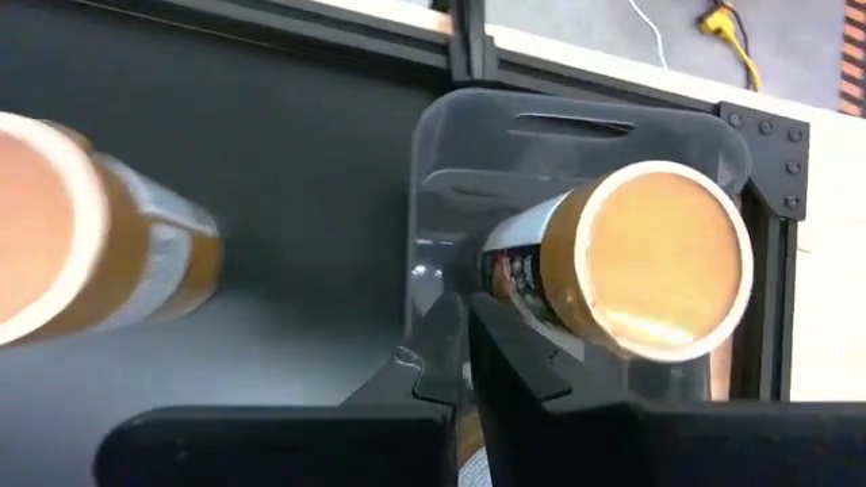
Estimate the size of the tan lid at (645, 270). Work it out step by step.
True size ≈ 5.2 cm
Edges: (625, 353), (672, 163)
Apparent size = sqrt((672 - 625)^2 + (353 - 163)^2) = 196 px
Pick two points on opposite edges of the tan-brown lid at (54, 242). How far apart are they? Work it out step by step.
True size ≈ 4.6 cm
Edges: (54, 129), (54, 315)
Apparent size = 315 - 129 = 186 px
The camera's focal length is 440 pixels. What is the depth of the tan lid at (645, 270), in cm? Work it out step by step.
Depth = focal length * true size / apparent size = 440 * 5.2 / 196 = 11.7 cm
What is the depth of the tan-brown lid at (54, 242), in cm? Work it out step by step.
Depth = focal length * true size / apparent size = 440 * 4.6 / 186 = 10.9 cm
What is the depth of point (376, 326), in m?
0.23
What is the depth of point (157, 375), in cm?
20.6
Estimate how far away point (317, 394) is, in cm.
21.7
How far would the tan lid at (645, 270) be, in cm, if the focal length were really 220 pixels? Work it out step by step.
Depth = focal length * true size / apparent size = 220 * 5.2 / 196 = 5.8 cm
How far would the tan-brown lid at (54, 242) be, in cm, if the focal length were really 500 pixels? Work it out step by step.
Depth = focal length * true size / apparent size = 500 * 4.6 / 186 = 12.4 cm
